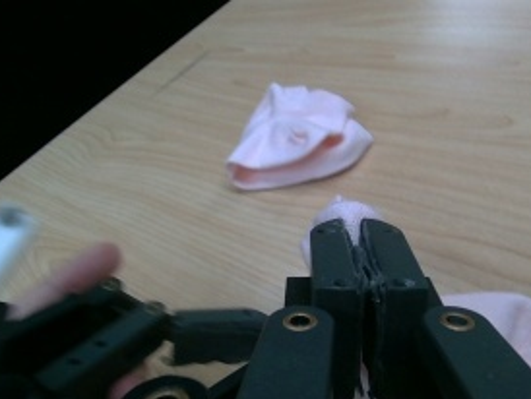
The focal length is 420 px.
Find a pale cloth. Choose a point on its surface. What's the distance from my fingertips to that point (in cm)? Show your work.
Where the fingertips would meet: pixel (352, 256), depth ≈ 11.2 cm
Pale cloth: pixel (303, 140), depth ≈ 26.6 cm
Forward = object depth - fingertip depth = 26.6 - 11.2 = 15.4 cm
Right of the fingertips ≈ -1.9 cm
Down from the fingertips ≈ -6.4 cm
Distance = √(forward² + right² + down²) = √(15.4² + (-1.9)² + (-6.4)²) = 16.8 cm
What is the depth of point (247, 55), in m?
0.434
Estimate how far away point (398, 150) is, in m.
0.274
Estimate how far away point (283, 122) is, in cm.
28.8
